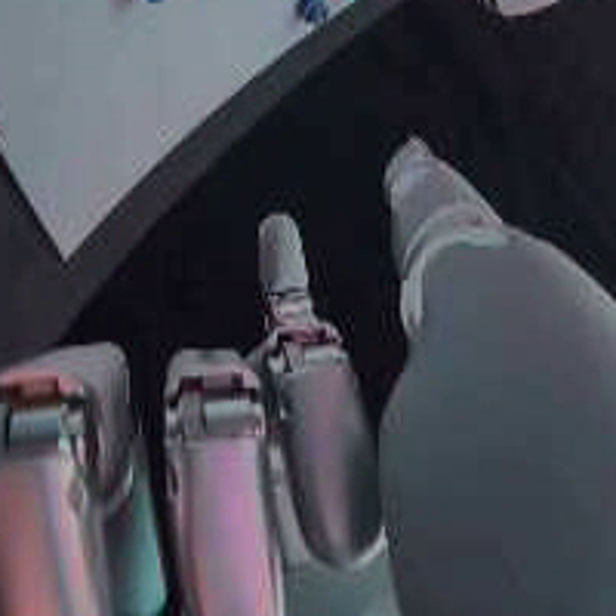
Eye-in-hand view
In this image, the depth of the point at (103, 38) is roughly 17 centimetres.
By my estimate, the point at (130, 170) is 26 centimetres from the camera.
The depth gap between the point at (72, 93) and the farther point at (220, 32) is 7 centimetres.
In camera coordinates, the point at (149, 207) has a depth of 31 centimetres.
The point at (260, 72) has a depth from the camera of 32 centimetres.
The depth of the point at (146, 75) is 21 centimetres.
